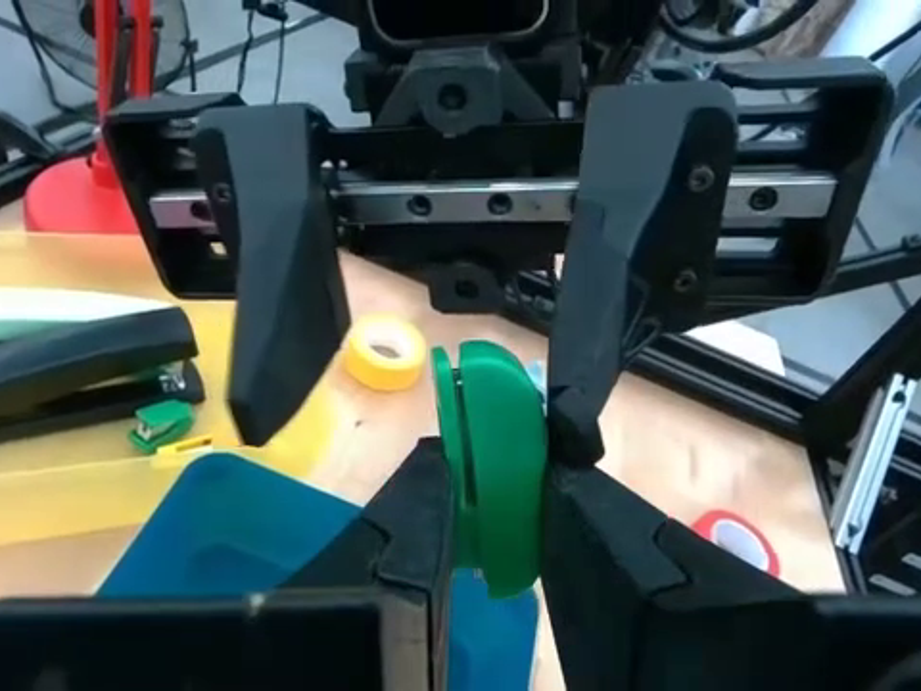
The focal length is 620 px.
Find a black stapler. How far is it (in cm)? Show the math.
Pixel: (66, 377)
Edge pixels: (38, 332), (58, 430)
Size in the image = √((58 - 38)² + (430 - 332)²) = 100 px
True size ≈ 5.8 cm
Distance from the camera = focal length × true size / size in the image = 620 × 5.8 / 100 = 36.0 cm
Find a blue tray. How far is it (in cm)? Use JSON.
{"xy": [240, 524], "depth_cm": 33.3}
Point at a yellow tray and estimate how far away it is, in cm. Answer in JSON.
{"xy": [52, 486], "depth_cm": 28.4}
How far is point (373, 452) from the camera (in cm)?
42.7
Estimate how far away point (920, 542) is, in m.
0.591
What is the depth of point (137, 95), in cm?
43.2
